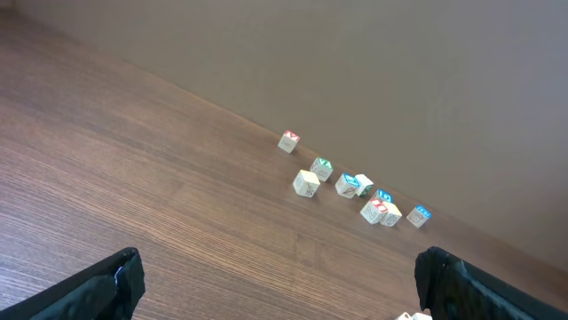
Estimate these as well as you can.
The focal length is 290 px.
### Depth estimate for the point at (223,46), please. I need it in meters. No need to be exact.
approximately 0.56 meters

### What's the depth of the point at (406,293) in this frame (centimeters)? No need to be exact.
approximately 39 centimeters

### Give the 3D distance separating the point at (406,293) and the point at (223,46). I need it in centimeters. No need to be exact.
approximately 52 centimeters

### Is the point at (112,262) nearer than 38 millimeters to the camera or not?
no

